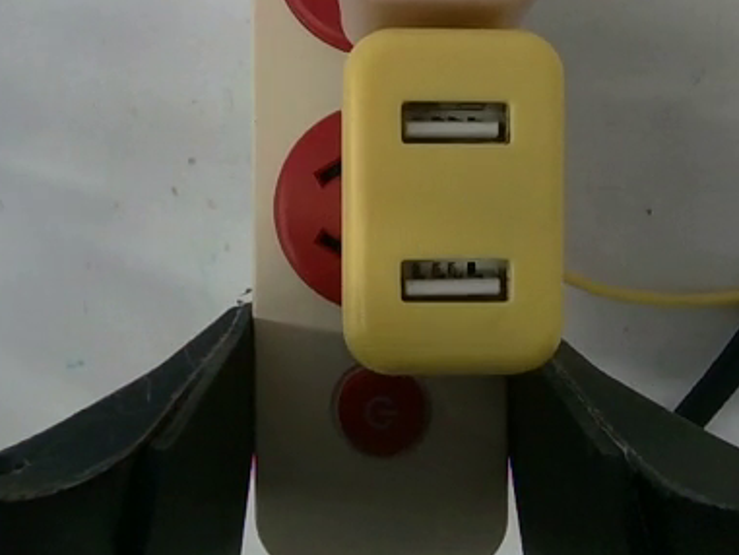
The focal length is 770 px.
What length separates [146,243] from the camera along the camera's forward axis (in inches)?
11.38

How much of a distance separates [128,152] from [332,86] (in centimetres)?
17.3

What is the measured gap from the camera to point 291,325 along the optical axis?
13.3 cm

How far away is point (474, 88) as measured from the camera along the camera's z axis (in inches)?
3.70

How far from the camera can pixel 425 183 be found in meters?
0.095

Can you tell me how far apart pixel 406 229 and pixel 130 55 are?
20.5 cm

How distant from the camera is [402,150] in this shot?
0.312 ft

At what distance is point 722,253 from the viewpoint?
0.166m

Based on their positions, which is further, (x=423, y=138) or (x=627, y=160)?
(x=627, y=160)

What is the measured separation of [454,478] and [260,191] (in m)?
0.059

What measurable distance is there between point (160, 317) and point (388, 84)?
0.221 metres

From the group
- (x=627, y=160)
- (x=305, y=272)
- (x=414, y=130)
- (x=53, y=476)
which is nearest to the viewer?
(x=53, y=476)

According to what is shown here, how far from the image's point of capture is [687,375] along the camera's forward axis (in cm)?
17.9

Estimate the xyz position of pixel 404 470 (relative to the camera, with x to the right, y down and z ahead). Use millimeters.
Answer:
(6, 33, 132)

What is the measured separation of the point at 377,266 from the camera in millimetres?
96

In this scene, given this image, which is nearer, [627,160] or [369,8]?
[369,8]

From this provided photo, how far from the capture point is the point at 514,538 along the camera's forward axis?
213mm

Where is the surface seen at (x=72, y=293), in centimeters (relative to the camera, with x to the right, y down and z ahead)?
(-12.6, 0.7, 32.9)

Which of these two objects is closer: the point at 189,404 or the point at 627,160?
the point at 189,404

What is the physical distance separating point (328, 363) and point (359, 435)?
1.3 cm

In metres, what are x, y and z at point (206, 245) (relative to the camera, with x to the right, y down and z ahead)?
(-0.057, -0.011, 0.269)

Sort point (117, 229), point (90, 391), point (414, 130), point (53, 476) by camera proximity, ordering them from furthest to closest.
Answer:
point (90, 391) > point (117, 229) > point (414, 130) > point (53, 476)
